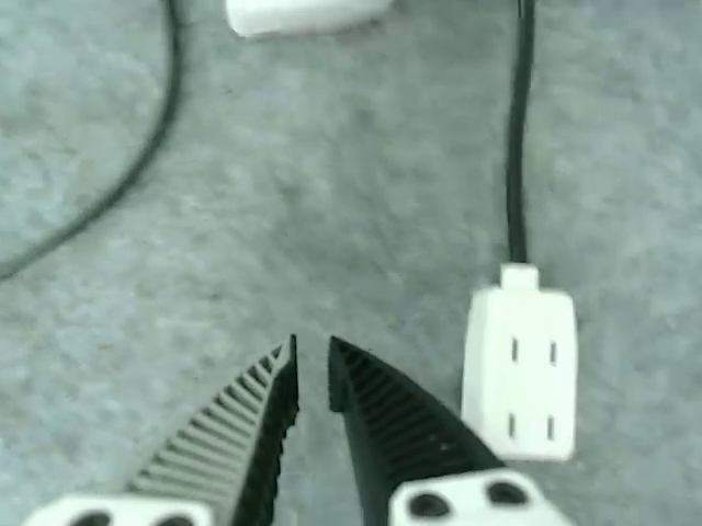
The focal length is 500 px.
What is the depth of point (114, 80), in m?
0.15
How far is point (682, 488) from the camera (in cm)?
17.3
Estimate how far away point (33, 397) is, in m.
0.15
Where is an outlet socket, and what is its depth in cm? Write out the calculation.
Pixel: (520, 373)
Endpoints: (517, 459), (523, 264)
Size in pixels = sqrt((523 - 517)^2 + (459 - 264)^2) = 195 px
Physical size ≈ 6.1 cm
Depth = focal length * physical size / size in pixels = 500 * 6.1 / 195 = 15.6 cm
